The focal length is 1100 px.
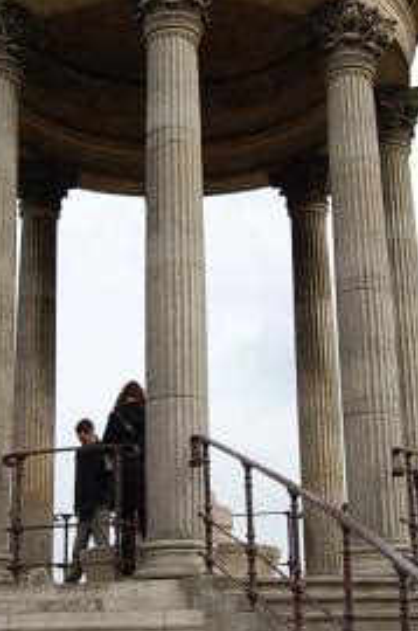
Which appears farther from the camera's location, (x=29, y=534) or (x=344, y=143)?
(x=29, y=534)

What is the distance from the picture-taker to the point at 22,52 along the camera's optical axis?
43.3 ft

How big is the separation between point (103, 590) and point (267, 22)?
29.3ft

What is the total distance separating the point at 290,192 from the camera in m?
17.8

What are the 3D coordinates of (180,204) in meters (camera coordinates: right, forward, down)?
(-0.29, 11.49, -1.16)

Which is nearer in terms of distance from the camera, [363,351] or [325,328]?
[363,351]

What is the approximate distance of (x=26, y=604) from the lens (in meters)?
9.88

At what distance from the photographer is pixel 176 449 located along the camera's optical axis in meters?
10.8

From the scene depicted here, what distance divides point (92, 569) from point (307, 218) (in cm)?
677

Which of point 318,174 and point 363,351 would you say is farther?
point 318,174

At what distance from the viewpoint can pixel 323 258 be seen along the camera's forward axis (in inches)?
683

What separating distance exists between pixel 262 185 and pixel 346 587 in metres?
12.0

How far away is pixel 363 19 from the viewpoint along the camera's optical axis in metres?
13.1

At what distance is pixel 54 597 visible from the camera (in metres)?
9.75

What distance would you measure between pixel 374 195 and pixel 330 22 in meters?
2.21

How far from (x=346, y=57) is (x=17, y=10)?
395cm

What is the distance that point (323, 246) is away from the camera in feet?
57.1

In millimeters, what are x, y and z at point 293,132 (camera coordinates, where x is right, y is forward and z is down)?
(1326, 17377, -2892)

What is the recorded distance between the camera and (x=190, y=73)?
1203 cm

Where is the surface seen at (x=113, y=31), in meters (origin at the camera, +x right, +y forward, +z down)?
(-1.37, 15.81, -4.07)

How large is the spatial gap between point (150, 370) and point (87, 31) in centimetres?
664
